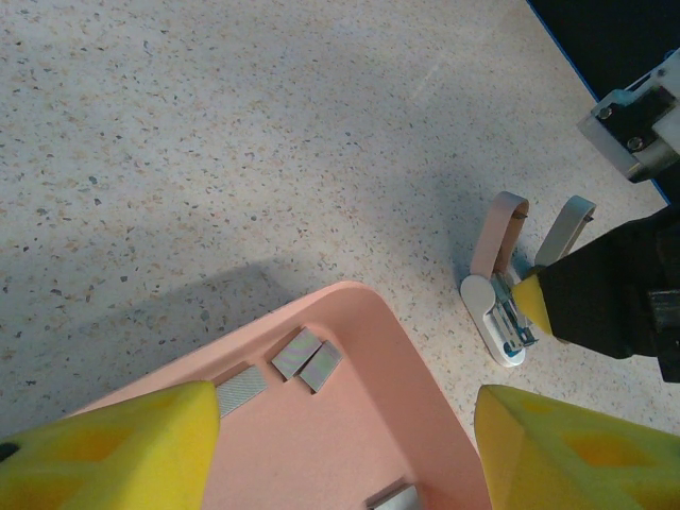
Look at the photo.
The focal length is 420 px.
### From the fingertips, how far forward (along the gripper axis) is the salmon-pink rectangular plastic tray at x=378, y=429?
8.1cm

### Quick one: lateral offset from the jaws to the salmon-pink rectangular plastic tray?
right by 1.7cm

